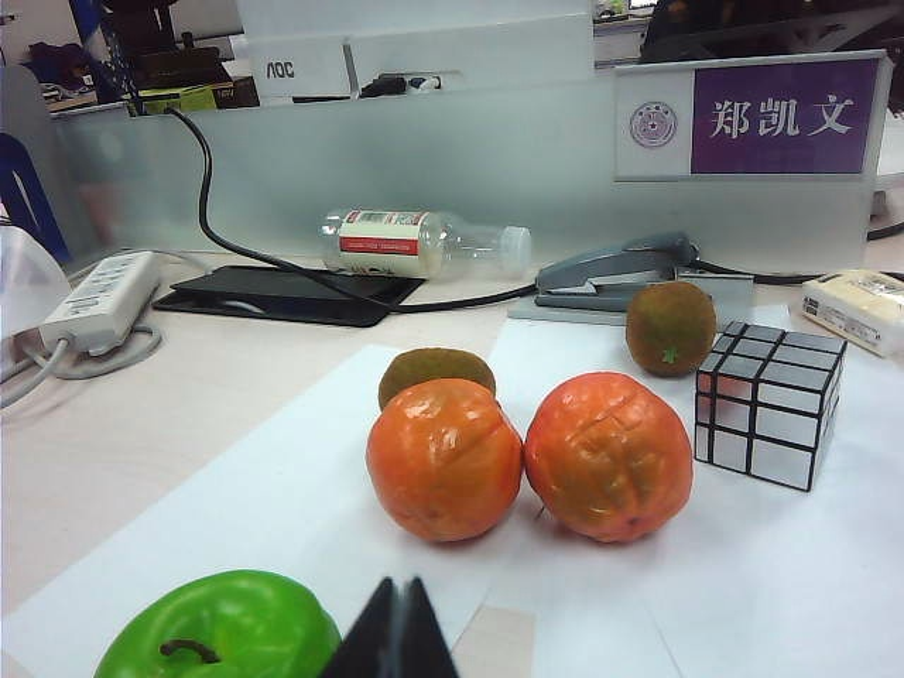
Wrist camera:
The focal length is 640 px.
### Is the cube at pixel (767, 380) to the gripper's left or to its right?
I'd say right.

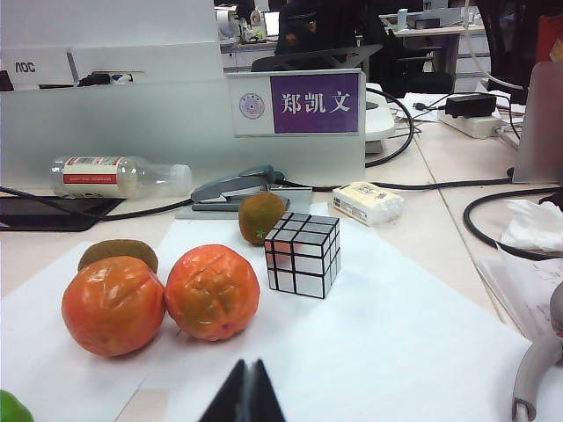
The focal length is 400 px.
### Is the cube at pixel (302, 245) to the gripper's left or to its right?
I'd say right.

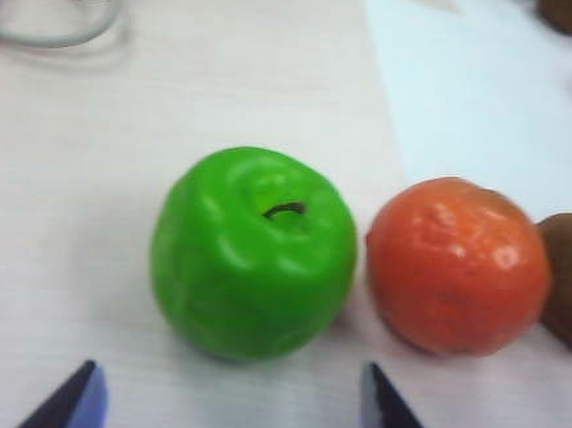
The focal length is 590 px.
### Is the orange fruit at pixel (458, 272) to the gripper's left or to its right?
I'd say right.

